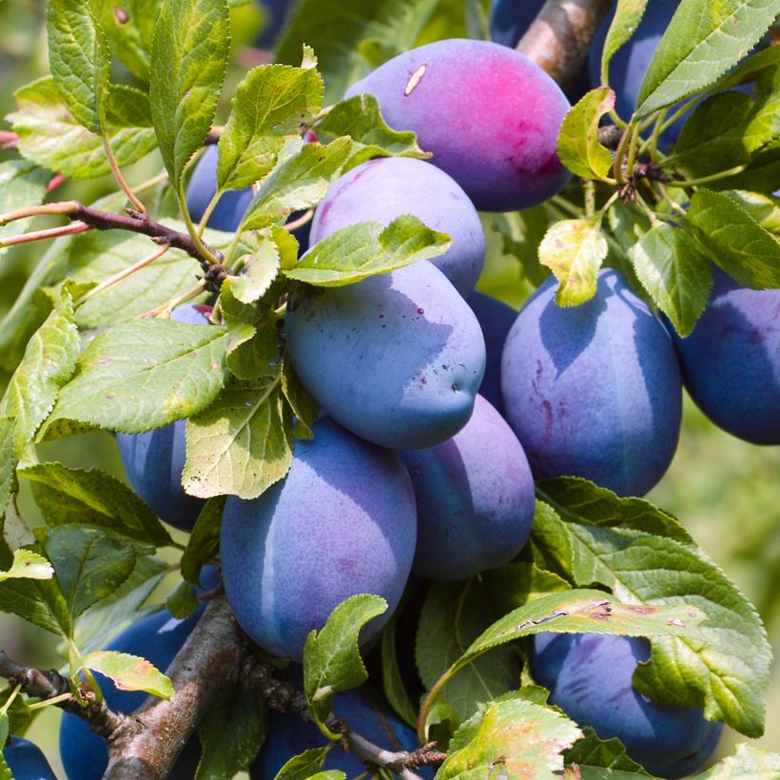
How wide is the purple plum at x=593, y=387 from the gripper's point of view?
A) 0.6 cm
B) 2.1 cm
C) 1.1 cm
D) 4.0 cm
D)
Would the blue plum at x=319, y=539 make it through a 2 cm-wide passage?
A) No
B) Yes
A)
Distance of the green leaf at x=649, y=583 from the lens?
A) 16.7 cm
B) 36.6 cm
B)
